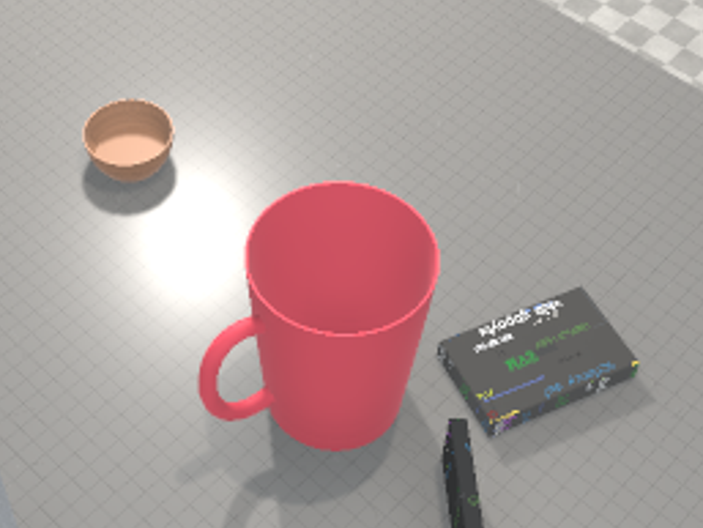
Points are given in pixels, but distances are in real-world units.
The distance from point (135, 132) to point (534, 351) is 305 millimeters.
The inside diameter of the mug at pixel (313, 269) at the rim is 96 millimeters.
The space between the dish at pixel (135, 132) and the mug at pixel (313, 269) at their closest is 151 millimeters.
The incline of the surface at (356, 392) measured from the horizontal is 85°.
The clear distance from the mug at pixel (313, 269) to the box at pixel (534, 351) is 25 millimeters.
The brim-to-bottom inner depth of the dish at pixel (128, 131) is 21 millimeters.
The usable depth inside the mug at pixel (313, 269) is 125 millimeters.
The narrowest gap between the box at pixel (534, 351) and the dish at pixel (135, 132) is 218 millimeters.
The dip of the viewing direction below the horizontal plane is 53°.
